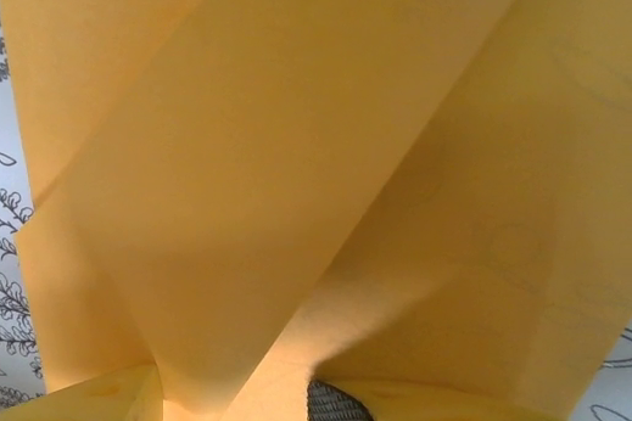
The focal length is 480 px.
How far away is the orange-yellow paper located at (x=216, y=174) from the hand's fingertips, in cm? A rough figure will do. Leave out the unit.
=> 5
